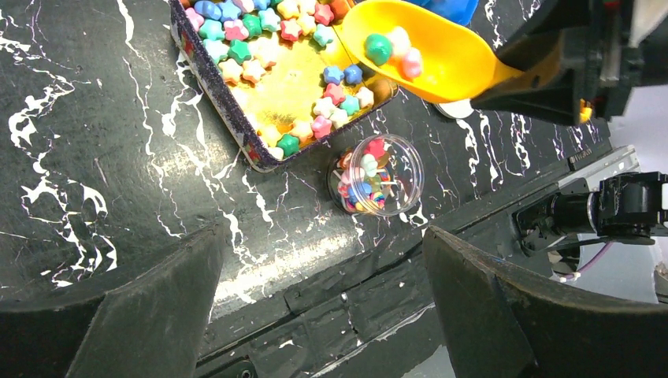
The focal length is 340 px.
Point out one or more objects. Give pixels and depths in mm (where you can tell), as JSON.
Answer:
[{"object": "dark tray", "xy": [218, 98], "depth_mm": 312}, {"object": "yellow scoop", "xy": [426, 55], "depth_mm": 276}, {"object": "small clear round jar", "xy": [377, 176]}]

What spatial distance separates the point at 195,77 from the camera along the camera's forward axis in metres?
0.326

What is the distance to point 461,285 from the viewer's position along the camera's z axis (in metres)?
0.107

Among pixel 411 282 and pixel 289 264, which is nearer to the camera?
pixel 289 264

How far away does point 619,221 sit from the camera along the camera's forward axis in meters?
0.425

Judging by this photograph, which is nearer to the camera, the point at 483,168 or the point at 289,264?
the point at 289,264

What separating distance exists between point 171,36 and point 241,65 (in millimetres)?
69

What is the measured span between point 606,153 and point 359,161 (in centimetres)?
58.9

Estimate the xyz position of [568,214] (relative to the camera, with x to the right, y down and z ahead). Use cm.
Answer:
(35.6, 3.3, 49.9)

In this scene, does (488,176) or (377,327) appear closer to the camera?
(377,327)

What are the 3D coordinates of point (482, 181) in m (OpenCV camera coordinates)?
(0.220, -0.015, 0.482)

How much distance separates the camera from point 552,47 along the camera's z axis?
9.38 inches

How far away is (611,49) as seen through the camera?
171mm

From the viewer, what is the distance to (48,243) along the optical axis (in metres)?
0.265

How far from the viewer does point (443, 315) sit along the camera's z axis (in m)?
0.124

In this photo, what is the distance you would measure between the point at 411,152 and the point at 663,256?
675mm

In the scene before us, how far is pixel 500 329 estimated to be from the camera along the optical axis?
0.084 metres

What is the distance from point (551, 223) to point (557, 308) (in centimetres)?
54.8
